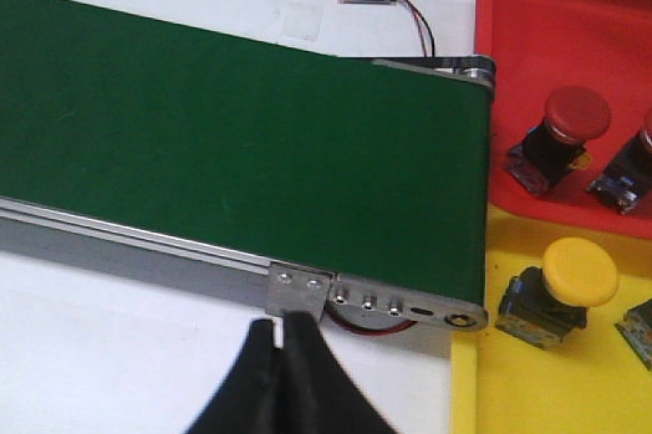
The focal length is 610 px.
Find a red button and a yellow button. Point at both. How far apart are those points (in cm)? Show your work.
Red button: pixel (576, 111), depth: about 36.2 cm
Yellow button: pixel (580, 272), depth: about 31.1 cm
Gap in the image plane: about 9.1 cm
Depth gap = 36.2 - 31.1 = 5.1 cm
Straight-line distance = sqrt(gap in the image plane^2 + depth gap^2) = sqrt(9.1^2 + 5.1^2) = 10.4 cm
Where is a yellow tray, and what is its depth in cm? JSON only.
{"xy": [569, 425], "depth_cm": 34.6}
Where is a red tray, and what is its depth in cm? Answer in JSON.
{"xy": [566, 18], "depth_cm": 51.2}
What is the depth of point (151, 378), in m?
0.348
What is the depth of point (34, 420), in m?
0.332
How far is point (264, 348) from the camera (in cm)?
9.7
